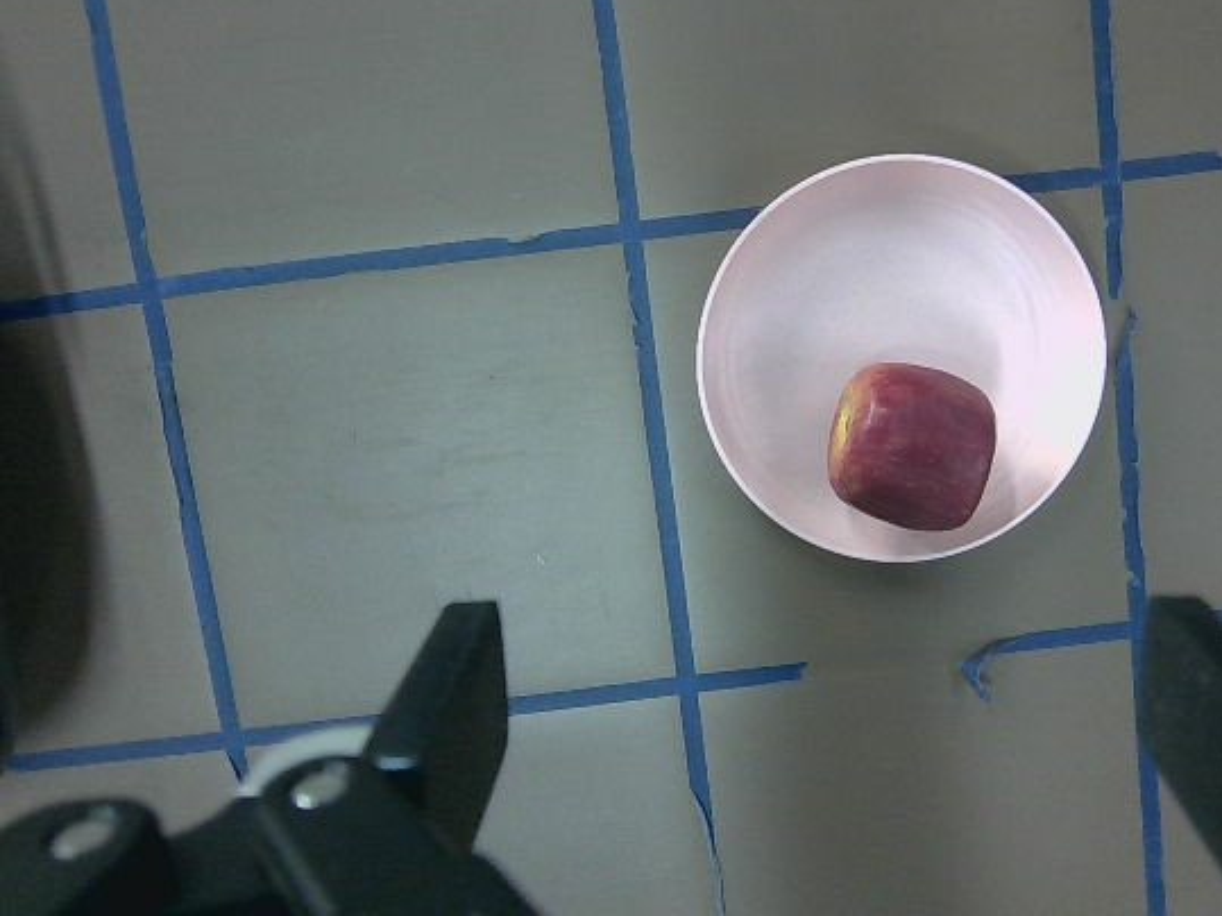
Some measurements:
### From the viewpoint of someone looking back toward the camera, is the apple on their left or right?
Left

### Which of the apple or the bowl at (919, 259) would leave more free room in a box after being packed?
The apple

